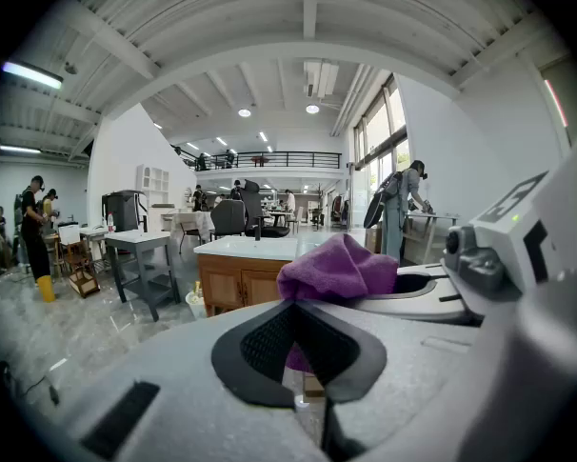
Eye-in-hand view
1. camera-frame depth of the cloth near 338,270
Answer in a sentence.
The range from the camera to the cloth near 338,270 is 0.3 ft.
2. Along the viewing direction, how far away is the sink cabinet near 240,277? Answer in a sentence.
The camera is separated from the sink cabinet near 240,277 by 2.6 ft.
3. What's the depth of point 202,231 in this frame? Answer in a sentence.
In this image, the depth of point 202,231 is roughly 6.3 ft.
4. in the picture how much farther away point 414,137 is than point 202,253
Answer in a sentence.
The distance from the camera to point 414,137 exceeds that to point 202,253 by 3.1 ft.
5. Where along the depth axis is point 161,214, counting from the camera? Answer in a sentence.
Relative to the camera, point 161,214 sits at a depth of 10.3 ft.
